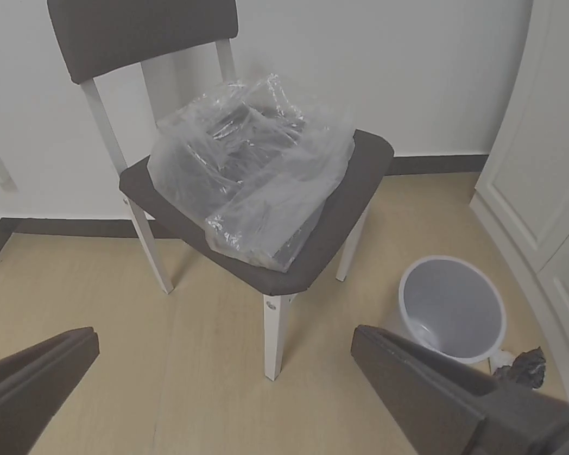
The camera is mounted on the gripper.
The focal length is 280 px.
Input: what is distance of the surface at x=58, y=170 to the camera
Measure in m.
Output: 0.654
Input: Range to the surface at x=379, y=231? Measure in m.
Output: 0.955
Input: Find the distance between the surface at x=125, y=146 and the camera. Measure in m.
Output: 0.626
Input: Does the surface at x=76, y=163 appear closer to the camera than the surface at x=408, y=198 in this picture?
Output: yes
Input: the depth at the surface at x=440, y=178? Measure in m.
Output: 1.164
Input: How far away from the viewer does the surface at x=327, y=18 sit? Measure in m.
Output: 0.703
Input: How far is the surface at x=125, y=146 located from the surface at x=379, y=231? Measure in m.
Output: 0.829
